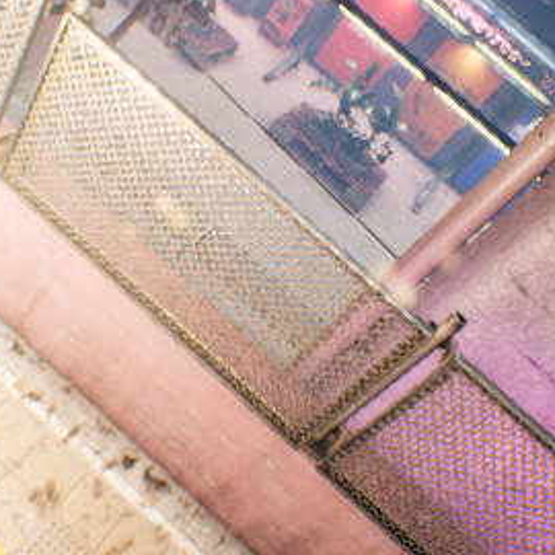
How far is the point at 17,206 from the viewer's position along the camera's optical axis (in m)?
3.96

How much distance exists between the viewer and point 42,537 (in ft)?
12.6

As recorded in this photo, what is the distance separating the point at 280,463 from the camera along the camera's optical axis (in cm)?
402

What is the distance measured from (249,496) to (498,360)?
212 cm

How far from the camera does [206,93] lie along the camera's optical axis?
20513 mm

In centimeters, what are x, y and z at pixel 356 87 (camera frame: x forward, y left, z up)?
(2120, -257, 626)

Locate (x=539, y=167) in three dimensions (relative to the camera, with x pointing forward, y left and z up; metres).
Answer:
(4.63, -1.84, 0.79)

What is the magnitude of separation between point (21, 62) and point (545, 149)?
3.41 meters

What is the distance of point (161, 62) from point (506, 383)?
58.1ft

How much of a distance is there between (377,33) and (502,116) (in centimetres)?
1293

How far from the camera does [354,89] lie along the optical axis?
20.3 m

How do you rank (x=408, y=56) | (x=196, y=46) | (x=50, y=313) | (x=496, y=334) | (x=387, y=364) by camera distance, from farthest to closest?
1. (x=196, y=46)
2. (x=408, y=56)
3. (x=496, y=334)
4. (x=50, y=313)
5. (x=387, y=364)

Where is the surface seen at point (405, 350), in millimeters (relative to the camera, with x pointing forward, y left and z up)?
(3262, -627, -348)

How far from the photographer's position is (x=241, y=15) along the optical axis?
25.8m

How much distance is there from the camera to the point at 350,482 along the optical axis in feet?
12.6

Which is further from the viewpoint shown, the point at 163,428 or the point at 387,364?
the point at 163,428

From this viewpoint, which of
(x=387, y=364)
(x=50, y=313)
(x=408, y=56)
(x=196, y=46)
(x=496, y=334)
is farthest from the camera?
(x=196, y=46)

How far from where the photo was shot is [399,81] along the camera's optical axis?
83.8 feet

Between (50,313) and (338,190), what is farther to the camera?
(338,190)

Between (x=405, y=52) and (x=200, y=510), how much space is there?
32.0 ft

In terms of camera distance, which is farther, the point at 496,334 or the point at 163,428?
the point at 496,334

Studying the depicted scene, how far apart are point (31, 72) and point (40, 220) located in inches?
150

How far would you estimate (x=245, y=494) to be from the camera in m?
4.28
